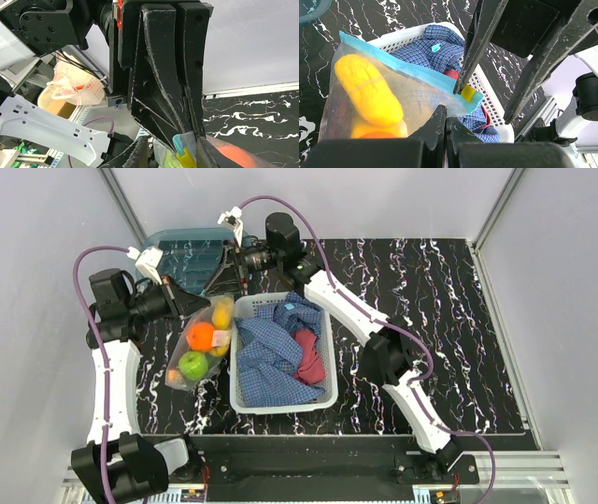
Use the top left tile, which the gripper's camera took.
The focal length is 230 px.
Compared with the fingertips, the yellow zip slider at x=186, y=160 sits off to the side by 0.4 inches to the right.
